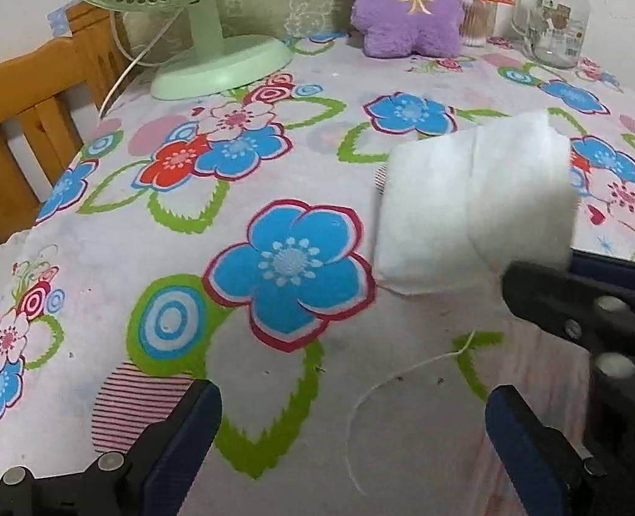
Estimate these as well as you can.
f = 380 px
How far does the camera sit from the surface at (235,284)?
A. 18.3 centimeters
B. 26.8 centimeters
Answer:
A.
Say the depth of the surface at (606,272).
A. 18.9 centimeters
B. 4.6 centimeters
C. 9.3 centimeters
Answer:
C.
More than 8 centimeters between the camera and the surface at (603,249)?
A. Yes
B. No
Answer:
A.
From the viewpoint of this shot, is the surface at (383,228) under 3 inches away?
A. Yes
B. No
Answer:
B.
